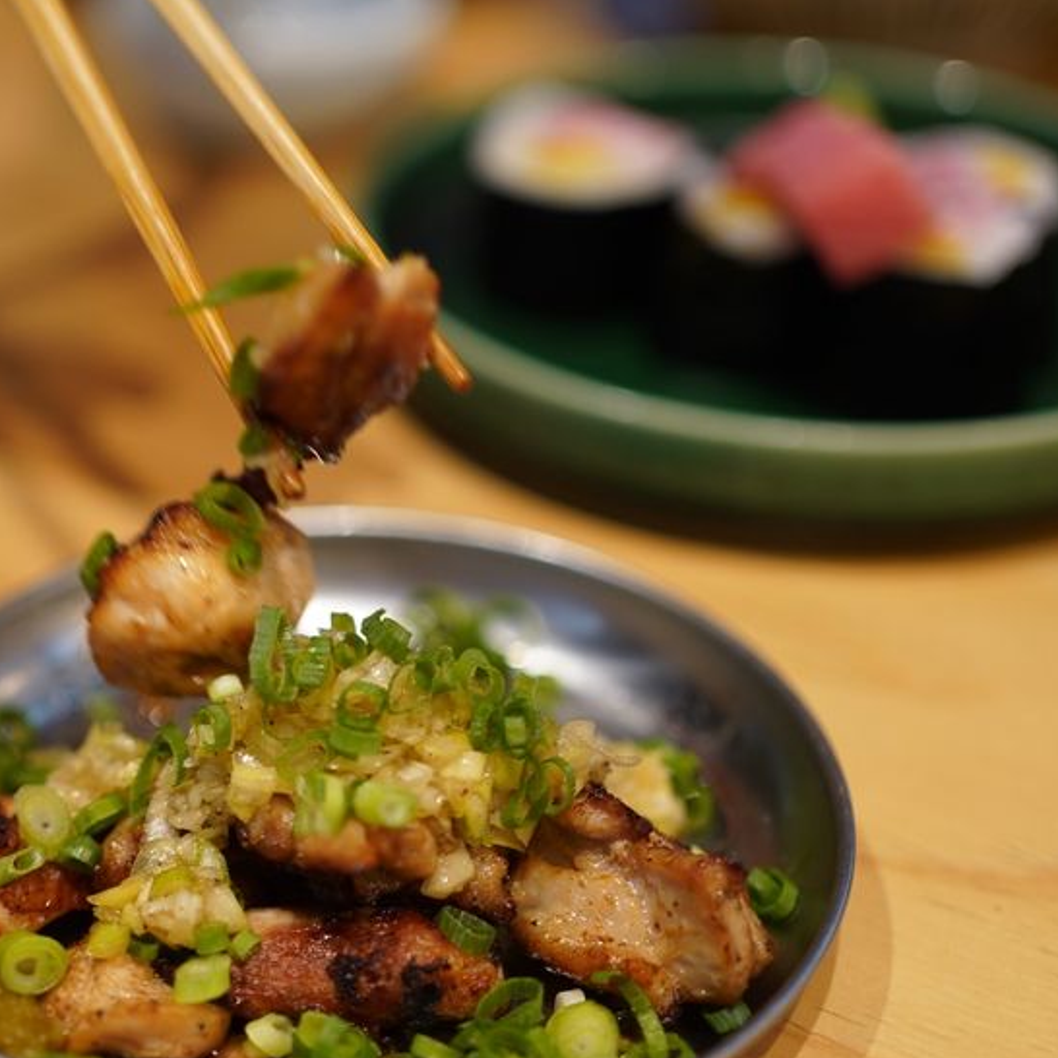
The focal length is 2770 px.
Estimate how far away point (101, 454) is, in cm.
53.4
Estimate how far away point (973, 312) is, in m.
0.541
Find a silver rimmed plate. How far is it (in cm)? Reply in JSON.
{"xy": [560, 634], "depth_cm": 45.2}
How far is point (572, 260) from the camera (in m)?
0.580
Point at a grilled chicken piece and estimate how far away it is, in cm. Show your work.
Pixel: (361, 971)
Endpoints: (233, 967), (500, 975)
Size in the image = √((500 − 233)² + (975 − 967)²) = 267 px
Actual size ≈ 3.6 cm
Depth = focal length × actual size ÷ size in the image = 2770 × 3.6 ÷ 267 = 37.3 cm
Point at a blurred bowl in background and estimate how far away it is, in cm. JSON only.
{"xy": [276, 20], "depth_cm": 66.6}
